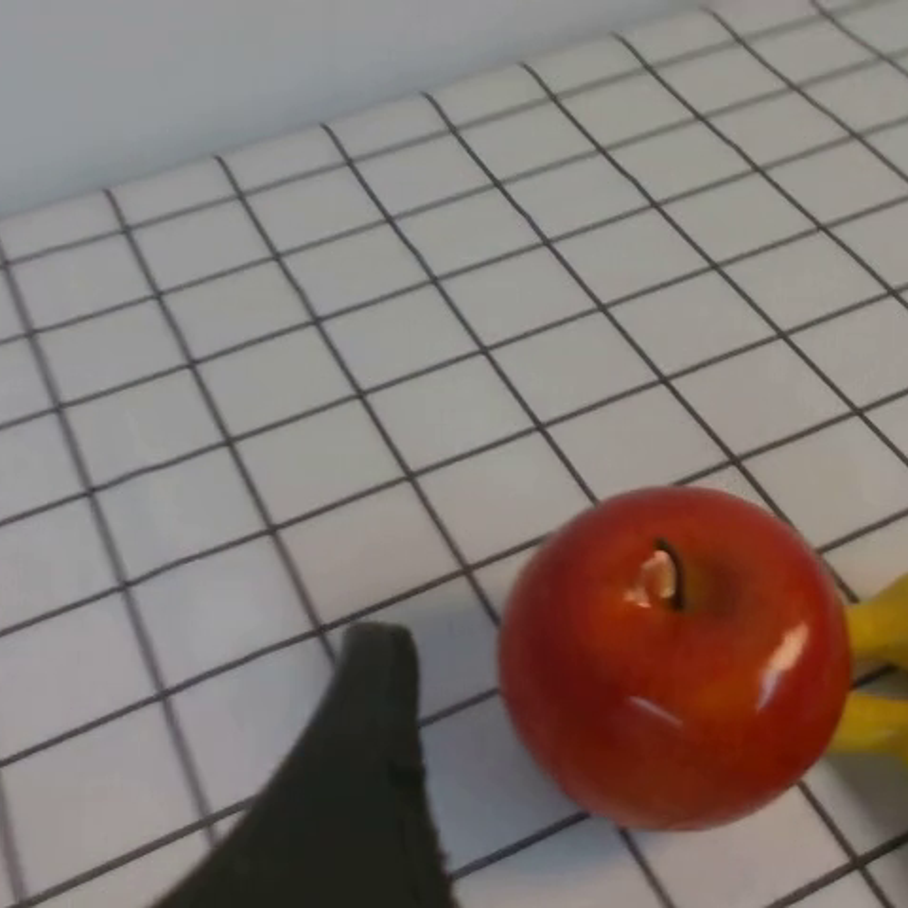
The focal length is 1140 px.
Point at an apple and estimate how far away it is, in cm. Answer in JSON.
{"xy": [678, 661], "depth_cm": 24.9}
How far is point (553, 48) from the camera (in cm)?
52.4
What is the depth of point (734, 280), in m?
0.422
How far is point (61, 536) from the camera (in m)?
0.364
